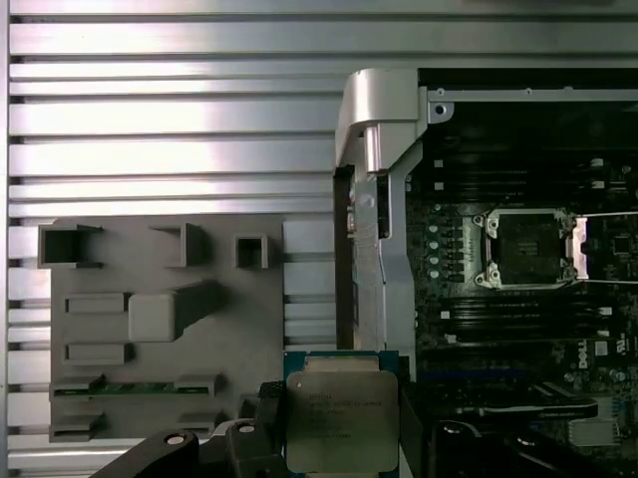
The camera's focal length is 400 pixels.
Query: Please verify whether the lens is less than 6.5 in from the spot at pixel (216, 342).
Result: No.
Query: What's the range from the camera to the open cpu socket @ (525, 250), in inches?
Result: 14.4
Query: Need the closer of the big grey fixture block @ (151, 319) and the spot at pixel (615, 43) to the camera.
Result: big grey fixture block @ (151, 319)
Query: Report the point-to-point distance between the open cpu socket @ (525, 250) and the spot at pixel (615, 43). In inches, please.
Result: 9.3
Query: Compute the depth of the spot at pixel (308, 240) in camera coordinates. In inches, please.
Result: 15.1
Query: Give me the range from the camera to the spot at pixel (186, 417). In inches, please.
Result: 14.1
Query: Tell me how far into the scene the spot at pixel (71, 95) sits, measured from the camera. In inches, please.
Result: 15.2
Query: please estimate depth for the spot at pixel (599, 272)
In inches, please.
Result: 14.5
